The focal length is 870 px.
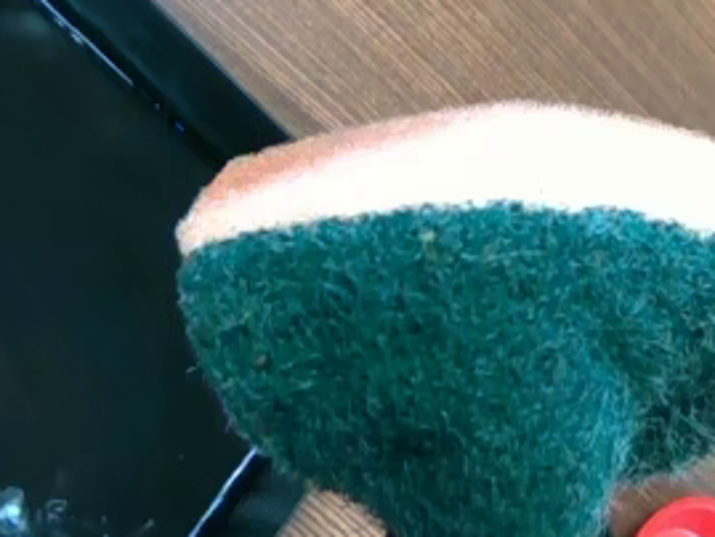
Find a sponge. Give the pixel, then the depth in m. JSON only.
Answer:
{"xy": [503, 330], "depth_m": 0.065}

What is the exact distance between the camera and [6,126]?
0.28 meters

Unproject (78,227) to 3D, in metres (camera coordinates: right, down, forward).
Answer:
(-0.084, -0.013, 0.285)

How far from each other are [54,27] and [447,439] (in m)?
0.26

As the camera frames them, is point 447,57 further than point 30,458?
Yes

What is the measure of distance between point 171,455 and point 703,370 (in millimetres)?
239

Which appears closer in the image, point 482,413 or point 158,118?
point 482,413

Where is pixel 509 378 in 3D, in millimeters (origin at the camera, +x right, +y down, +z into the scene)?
(12, 9, 66)

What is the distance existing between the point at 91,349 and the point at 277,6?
5.52 inches

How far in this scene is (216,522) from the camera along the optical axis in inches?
11.39

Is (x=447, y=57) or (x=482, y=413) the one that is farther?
(x=447, y=57)

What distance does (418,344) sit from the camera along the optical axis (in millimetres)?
67

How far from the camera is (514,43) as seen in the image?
377 mm

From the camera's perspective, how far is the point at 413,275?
2.51 inches

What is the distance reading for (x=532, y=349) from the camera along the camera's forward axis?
65 mm

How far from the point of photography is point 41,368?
0.905ft

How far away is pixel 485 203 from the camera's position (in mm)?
61
